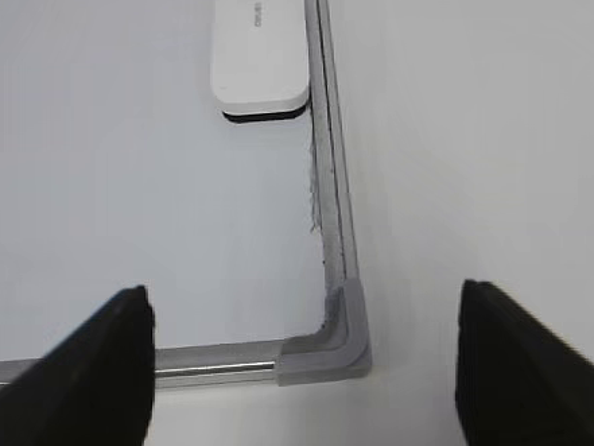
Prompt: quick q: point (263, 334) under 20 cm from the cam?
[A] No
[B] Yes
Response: [A]

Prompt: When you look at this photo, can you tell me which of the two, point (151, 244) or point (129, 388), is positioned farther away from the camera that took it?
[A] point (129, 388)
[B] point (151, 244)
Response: [B]

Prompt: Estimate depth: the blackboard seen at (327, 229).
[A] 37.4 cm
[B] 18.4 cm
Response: [A]

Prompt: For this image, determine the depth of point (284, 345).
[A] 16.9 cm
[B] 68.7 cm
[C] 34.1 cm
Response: [C]

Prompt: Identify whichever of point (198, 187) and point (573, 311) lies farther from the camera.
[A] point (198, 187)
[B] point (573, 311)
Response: [A]

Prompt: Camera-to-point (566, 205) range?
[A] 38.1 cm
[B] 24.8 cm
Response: [A]

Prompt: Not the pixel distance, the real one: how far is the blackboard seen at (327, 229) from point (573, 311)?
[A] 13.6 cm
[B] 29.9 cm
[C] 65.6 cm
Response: [A]

